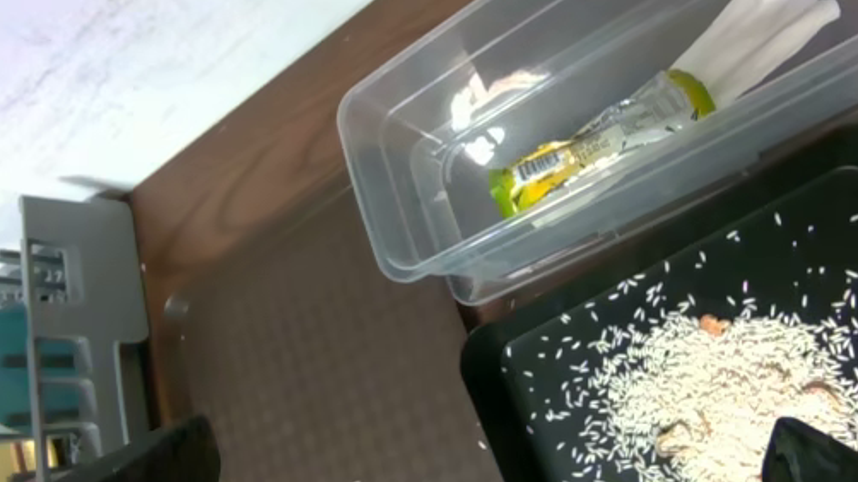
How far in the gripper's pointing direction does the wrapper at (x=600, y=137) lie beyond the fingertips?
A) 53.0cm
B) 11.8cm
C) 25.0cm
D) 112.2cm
C

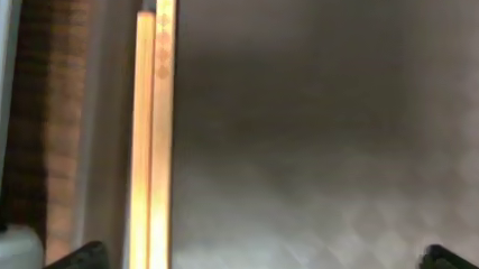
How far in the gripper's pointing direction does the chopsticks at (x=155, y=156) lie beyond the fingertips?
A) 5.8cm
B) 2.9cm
A

